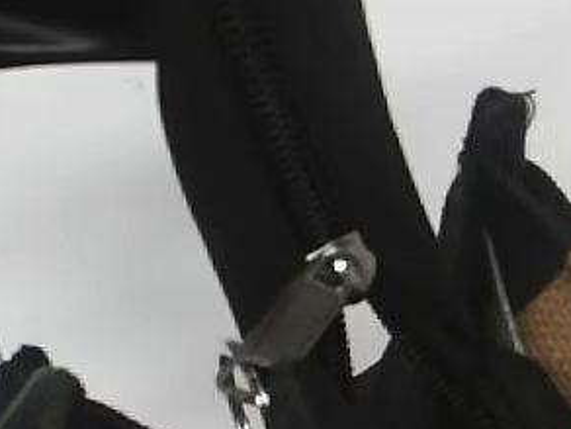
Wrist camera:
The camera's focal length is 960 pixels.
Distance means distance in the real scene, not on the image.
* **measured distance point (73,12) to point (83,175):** 265 millimeters.
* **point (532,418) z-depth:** 177 millimeters.
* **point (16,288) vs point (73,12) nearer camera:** Point (73,12).
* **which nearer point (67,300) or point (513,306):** Point (513,306).
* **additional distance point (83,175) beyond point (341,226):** 270 millimeters.
